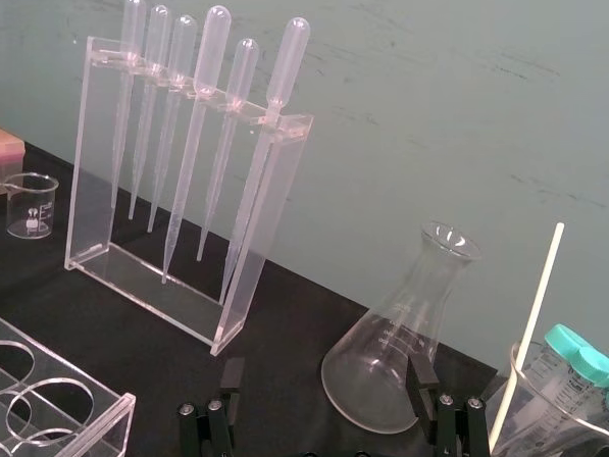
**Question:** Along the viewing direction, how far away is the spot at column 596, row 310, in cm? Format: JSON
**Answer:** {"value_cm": 59.9}

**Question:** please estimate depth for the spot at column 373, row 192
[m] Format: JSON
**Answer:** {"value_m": 0.657}

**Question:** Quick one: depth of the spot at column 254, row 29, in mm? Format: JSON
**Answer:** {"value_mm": 642}

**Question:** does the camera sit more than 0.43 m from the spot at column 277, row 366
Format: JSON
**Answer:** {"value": false}

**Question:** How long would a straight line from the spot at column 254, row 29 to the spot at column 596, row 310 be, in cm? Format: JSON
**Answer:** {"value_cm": 68.4}

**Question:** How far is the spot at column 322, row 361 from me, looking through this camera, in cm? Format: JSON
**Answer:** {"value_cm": 34.0}

